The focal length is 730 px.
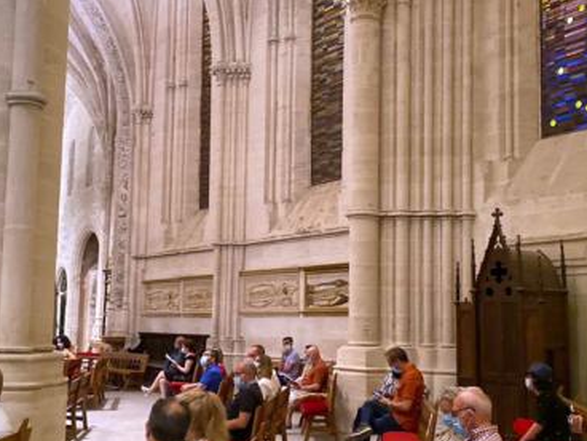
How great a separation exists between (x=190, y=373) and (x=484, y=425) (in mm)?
10117

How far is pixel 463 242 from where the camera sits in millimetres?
10879

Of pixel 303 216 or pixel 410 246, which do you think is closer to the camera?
pixel 410 246

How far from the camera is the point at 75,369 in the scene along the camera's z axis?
11.6 meters

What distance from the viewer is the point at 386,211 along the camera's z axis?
36.5 ft

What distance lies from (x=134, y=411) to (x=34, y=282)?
238 inches

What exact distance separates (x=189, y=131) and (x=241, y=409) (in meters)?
13.8

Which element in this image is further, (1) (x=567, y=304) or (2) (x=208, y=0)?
(2) (x=208, y=0)

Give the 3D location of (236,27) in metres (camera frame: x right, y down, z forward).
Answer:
(-1.25, -4.26, 16.55)

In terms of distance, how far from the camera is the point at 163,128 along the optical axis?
65.5ft

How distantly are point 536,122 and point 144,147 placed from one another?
1262cm

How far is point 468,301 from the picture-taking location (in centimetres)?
959

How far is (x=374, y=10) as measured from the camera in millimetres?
11564

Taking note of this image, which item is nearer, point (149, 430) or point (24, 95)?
point (149, 430)

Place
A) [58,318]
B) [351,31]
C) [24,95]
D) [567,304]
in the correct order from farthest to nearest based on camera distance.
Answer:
[58,318], [351,31], [567,304], [24,95]

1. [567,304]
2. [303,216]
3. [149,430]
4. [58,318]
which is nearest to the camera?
[149,430]

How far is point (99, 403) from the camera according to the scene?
518 inches

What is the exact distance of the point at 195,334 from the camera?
56.1 ft

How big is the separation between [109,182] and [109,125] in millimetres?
1898

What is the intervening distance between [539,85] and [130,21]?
13937 millimetres

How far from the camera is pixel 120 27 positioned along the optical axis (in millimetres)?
21829

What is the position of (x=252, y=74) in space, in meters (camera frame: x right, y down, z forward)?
(-0.88, -3.18, 16.23)

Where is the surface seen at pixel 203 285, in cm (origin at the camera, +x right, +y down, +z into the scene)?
(-213, 154, 1719)
